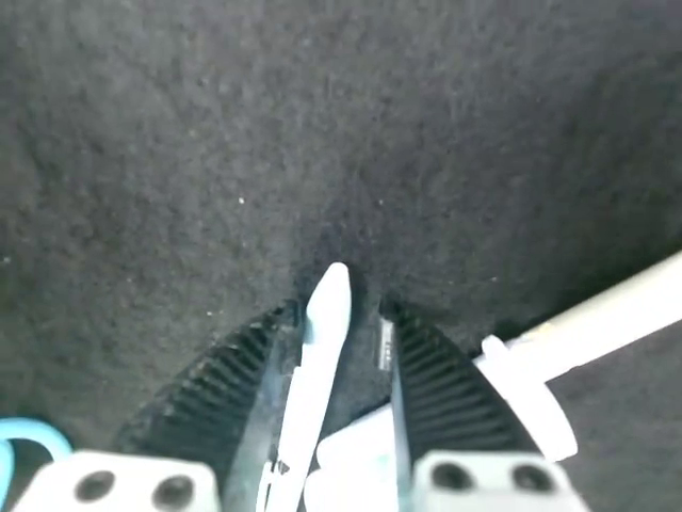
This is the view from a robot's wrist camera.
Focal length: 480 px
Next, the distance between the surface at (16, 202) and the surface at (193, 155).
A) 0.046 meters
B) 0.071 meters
A) 0.046 meters
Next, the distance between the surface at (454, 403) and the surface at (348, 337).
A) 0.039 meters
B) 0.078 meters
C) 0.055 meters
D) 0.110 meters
A) 0.039 meters
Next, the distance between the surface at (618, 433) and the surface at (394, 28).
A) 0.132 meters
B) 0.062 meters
A) 0.132 meters
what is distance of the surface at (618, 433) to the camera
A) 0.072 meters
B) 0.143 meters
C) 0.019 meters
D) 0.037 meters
B) 0.143 meters
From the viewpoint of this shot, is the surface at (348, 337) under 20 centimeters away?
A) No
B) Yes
B) Yes
